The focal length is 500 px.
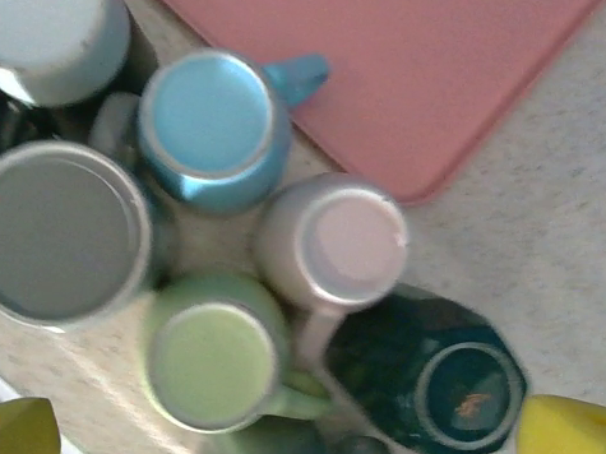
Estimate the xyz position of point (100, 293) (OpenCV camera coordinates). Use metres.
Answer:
(-0.081, 0.027, 0.194)

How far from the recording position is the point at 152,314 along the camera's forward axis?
21.7 centimetres

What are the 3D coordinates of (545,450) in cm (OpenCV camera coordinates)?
(4.2, 3.8, 8.6)

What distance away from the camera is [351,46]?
13.01 inches

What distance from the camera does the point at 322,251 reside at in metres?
0.22

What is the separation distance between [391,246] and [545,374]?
0.20m

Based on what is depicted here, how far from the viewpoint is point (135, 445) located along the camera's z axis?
29.9 centimetres

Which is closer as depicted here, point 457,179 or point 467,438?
point 467,438

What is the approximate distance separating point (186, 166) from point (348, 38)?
0.569 ft

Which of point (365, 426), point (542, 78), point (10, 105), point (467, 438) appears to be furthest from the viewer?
point (542, 78)

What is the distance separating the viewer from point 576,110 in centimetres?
35.8

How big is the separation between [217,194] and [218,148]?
2.4 centimetres

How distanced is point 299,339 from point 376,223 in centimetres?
7.4

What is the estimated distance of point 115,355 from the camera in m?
0.30

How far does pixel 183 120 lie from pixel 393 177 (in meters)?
0.16

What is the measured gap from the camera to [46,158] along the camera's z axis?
19.4 centimetres

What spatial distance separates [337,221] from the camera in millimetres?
223

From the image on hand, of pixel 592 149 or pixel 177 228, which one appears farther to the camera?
pixel 592 149

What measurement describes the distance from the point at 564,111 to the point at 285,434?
287 mm

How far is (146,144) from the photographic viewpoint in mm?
213

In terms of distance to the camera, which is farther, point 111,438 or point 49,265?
point 111,438

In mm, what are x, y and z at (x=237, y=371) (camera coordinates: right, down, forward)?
(-28, 62, 212)

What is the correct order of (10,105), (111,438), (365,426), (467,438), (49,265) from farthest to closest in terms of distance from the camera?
(365,426) → (111,438) → (10,105) → (467,438) → (49,265)
